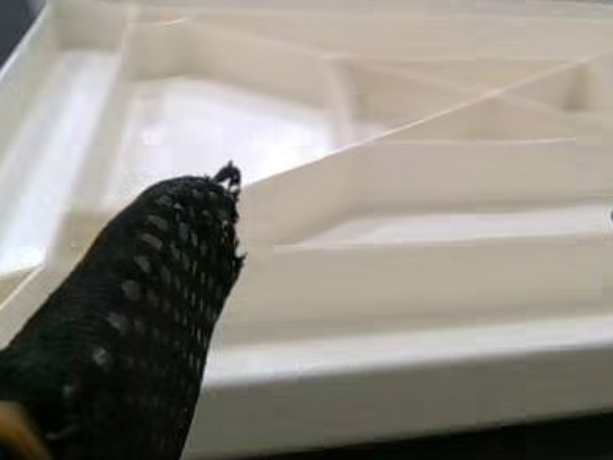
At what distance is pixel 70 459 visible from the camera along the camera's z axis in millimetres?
63

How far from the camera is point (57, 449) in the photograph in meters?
0.062

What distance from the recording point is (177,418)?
80 mm

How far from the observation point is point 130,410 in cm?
7.0

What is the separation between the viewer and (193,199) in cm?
9.0

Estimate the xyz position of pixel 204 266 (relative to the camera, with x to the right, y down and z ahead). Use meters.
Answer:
(-0.014, 0.005, 0.092)

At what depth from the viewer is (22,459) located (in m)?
0.061

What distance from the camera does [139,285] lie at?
7.4 centimetres

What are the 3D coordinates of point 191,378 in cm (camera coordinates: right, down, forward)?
(-1.4, 1.9, 8.5)

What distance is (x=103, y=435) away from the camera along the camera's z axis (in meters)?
0.066

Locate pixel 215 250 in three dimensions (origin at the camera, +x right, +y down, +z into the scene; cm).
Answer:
(-1.3, 0.3, 9.6)

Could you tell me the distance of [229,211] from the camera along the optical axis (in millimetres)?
101
